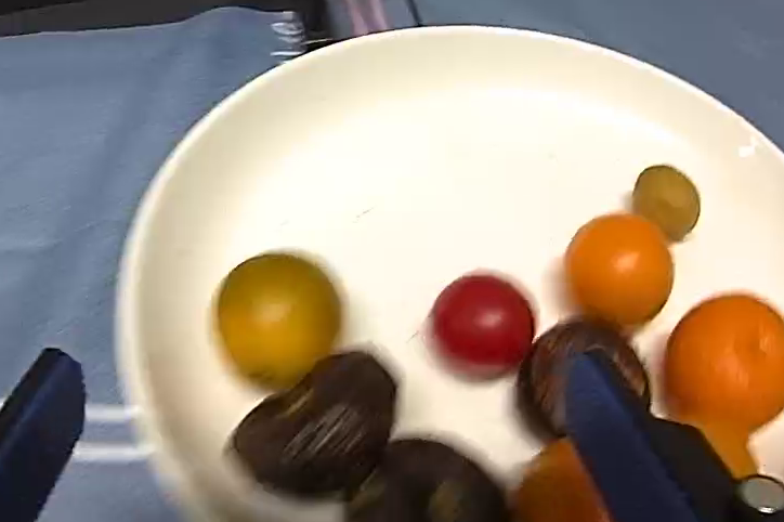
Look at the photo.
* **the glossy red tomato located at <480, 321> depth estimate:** 18 cm
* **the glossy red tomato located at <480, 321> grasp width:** 3 cm
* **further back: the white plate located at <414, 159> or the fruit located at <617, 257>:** The white plate
